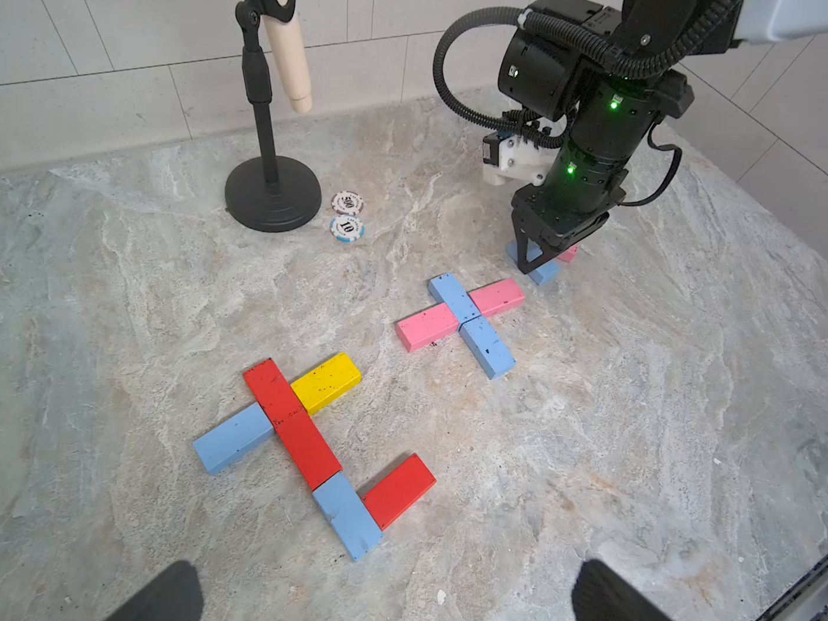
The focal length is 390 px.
end effector approach distance the blue bar block at pixel (446, 290) (inches): 13.8
the blue foot block at pixel (489, 349) fingertip range (inches): 13.0
sideways and up-down end effector shift to the cream cylindrical microphone at pixel (285, 38) (inches; count right and down as positive): -3.8, -6.5
distance from fingertips to the blue end block at pixel (355, 527) (inches): 9.0
lateral move to align with the yellow block at pixel (336, 375) (inches; count right as positive): -1.9
distance camera to the cream cylindrical microphone at pixel (285, 38) (inches): 14.6
